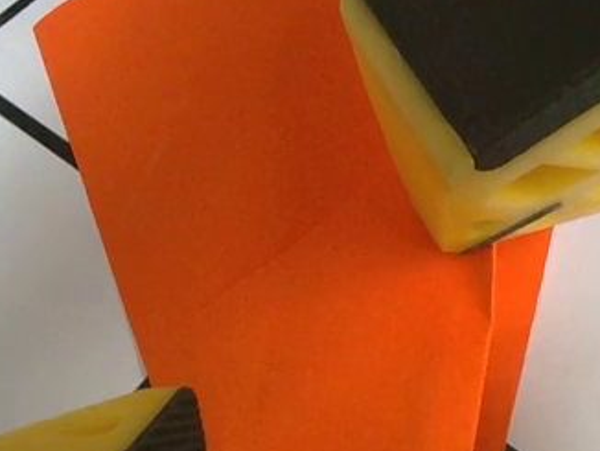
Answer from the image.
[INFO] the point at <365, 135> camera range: 0.16 m
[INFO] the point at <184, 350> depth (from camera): 0.14 m
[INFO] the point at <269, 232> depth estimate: 0.15 m
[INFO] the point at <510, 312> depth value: 0.14 m
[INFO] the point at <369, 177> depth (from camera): 0.15 m
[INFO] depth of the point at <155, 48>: 0.18 m
